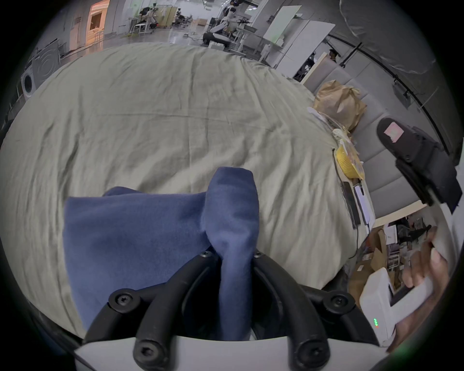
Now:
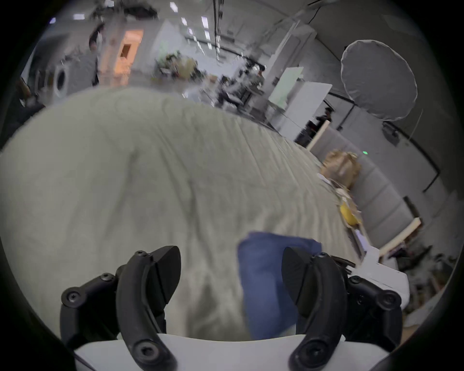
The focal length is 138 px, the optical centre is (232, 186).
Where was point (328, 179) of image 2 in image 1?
[321, 115]
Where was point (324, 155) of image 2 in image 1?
[318, 88]
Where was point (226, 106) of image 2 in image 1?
[212, 46]
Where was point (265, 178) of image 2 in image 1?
[192, 104]
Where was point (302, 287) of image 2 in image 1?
on the gripper
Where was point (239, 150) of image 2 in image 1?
[169, 77]
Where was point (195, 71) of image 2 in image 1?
[179, 18]
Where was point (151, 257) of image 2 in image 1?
on the gripper
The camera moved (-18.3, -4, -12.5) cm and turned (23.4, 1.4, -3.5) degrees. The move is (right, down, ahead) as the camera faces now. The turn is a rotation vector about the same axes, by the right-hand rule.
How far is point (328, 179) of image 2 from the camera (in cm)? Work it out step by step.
In image 1: (321, 115)
Lens distortion: too large to triangulate
Depth ≈ 79.8 cm
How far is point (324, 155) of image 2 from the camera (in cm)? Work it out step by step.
In image 1: (318, 88)
Lens distortion: too large to triangulate
Depth ≈ 105.1 cm
